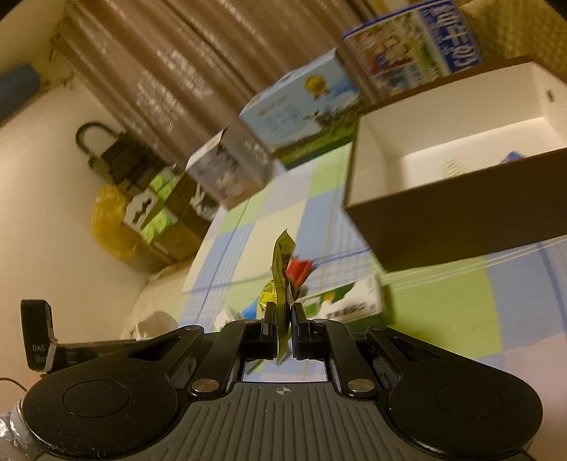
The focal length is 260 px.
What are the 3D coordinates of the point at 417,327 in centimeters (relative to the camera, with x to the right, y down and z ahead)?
(14.3, 8.6, 24.5)

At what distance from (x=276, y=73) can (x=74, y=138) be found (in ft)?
5.033

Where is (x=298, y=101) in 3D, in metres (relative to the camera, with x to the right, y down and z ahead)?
(0.035, -0.322, 0.530)

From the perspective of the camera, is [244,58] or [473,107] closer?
[473,107]

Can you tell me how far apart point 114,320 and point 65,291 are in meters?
0.406

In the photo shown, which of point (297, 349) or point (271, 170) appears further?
point (271, 170)

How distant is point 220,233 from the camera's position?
70.9 cm

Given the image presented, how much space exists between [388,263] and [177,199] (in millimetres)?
1235

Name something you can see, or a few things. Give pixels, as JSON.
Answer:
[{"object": "yellow foil packet", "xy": [280, 270]}]

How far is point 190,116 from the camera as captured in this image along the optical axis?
5.160 ft

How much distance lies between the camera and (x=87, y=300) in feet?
4.512

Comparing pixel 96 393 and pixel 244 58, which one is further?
pixel 244 58

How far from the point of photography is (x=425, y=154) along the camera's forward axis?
1.292ft

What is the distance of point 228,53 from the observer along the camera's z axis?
1.199 meters

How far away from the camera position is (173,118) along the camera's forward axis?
5.240 ft

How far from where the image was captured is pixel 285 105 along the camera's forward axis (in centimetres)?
54.3

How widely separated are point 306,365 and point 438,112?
0.427m

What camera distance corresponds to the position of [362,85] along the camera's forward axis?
547 mm
